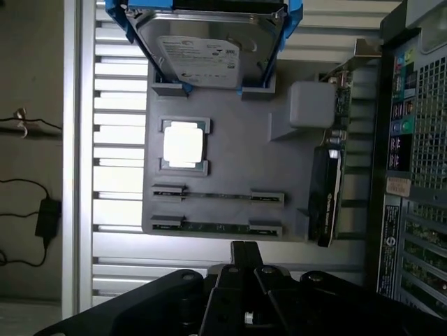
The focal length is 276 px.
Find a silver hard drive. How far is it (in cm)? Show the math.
Position in the image: (206, 52)
Opposite edges: (147, 50), (279, 46)
Size in pixels = sqrt((279 - 147)^2 + (50 - 46)^2) = 132 px
Actual size ≈ 10.2 cm
Distance = focal length * actual size / size in pixels = 276 * 10.2 / 132 = 21.3 cm
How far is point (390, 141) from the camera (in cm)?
29.4
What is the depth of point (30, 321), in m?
1.035
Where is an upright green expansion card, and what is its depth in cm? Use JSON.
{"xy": [328, 202], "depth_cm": 24.3}
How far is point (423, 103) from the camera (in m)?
0.247
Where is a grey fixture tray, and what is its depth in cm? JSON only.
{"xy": [231, 150], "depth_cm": 31.4}
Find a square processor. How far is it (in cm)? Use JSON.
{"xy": [183, 145], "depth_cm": 30.0}
